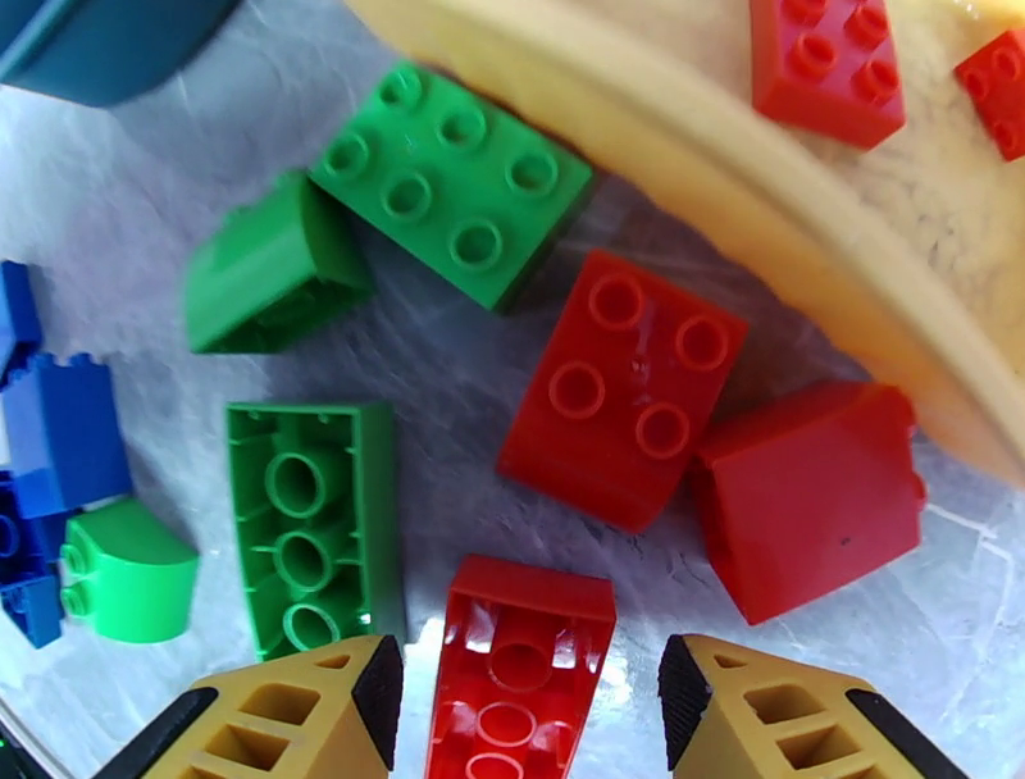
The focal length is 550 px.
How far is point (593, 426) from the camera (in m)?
0.092
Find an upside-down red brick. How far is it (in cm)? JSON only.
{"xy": [518, 665], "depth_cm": 9.4}
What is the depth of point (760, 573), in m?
0.080
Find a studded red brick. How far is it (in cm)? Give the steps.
Pixel: (623, 385)
Endpoints: (573, 505), (672, 284)
Apparent span = sqrt((672 - 573)^2 + (505 - 284)^2) = 242 px
Real span ≈ 4.3 cm
Distance = focal length * real span / apparent span = 550 * 4.3 / 242 = 9.8 cm
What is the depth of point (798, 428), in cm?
7.8
